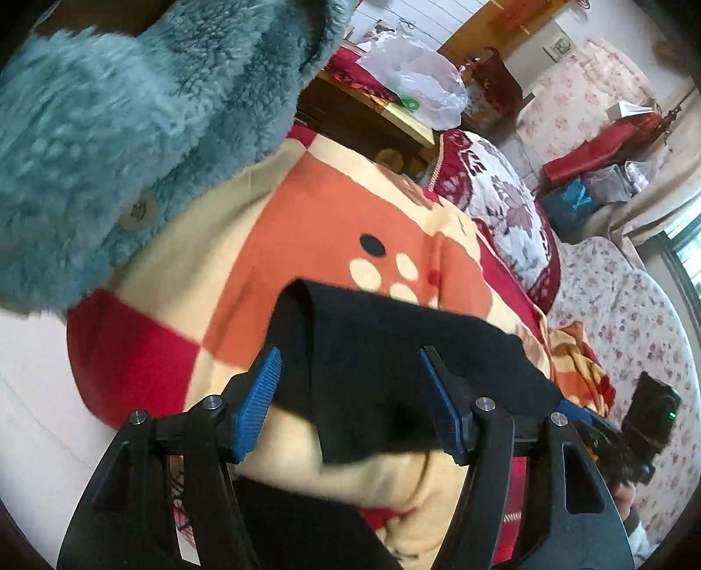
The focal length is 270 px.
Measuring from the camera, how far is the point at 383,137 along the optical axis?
64.3 cm

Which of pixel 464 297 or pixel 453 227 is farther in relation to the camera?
pixel 453 227

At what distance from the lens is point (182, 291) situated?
0.146 metres

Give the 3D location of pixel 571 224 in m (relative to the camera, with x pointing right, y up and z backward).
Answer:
(1.027, 0.286, -0.889)

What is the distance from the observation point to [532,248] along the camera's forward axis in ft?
1.824

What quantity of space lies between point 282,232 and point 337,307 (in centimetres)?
8.4

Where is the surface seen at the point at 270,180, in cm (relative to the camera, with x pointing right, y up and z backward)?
(-7.4, 10.2, -23.9)

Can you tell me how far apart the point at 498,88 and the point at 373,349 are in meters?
1.518

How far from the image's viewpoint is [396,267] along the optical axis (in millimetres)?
287

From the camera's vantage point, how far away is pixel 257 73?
143mm

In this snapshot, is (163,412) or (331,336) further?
(331,336)

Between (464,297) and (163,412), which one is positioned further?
(464,297)

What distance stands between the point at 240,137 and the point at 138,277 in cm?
11.7

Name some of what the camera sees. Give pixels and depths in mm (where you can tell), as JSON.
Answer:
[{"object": "teal fleece jacket", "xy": [110, 145]}, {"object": "plastic bag", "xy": [416, 83], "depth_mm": 560}, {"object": "black pants", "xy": [394, 351], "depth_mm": 198}, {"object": "wooden table", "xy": [377, 119], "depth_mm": 598}, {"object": "floral pillow", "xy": [504, 211], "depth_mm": 525}]

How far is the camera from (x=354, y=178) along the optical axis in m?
0.321

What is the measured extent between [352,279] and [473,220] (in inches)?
15.04

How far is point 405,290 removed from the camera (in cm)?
27.9

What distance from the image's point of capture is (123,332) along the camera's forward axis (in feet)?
0.371
